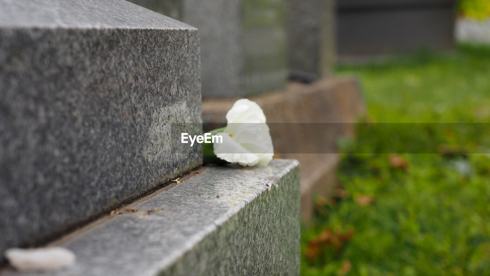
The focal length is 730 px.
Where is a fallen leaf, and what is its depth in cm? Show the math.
Pixel: (327, 242)
Edge pixels: (304, 252), (353, 230)
Size in pixels = sqrt((353 - 304)^2 + (252 - 230)^2) = 54 px
Real size ≈ 7.6 cm
Depth = focal length * real size / size in pixels = 730 * 7.6 / 54 = 102.7 cm
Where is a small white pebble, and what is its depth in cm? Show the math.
Pixel: (40, 258)
Edge pixels: (5, 257), (74, 258)
Size in pixels = sqrt((74 - 5)^2 + (258 - 257)^2) = 69 px
Real size ≈ 4.2 cm
Depth = focal length * real size / size in pixels = 730 * 4.2 / 69 = 44.4 cm
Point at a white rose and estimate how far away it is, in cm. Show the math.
Pixel: (245, 136)
Edge pixels: (244, 99), (246, 165)
Size in pixels = sqrt((246 - 244)^2 + (165 - 99)^2) = 66 px
Real size ≈ 6.0 cm
Depth = focal length * real size / size in pixels = 730 * 6.0 / 66 = 66.4 cm
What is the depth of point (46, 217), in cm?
47.0
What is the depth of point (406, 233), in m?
1.09
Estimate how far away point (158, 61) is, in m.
0.57
